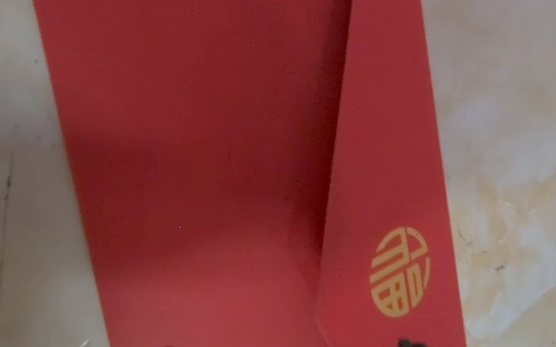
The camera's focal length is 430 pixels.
dist pixel (421, 258) to pixel (332, 131)? Give it in centimeters. Tell me briefly.
Answer: The straight-line distance between pixel (421, 258) and pixel (332, 131) is 5.2 cm.
Say which is more distant from the camera: pixel (48, 52) or pixel (421, 258). Tell me briefly.
Answer: Between pixel (48, 52) and pixel (421, 258), the more distant from the lens is pixel (421, 258).
What depth would a depth sensor at the camera report for pixel (332, 131)? Give it in centimeters. Tell me briefly.
Answer: In camera coordinates, pixel (332, 131) has a depth of 13.4 cm.
Give the depth of pixel (62, 310) relative to the camera. Give it in centimeters. Tell me briefly.
Answer: From the viewpoint of this photo, pixel (62, 310) is 12.6 cm away.
Please report the distance between the lens and pixel (371, 23). Give it in centimeters. Tell me briefly.
Answer: The range from the camera to pixel (371, 23) is 13.2 cm.
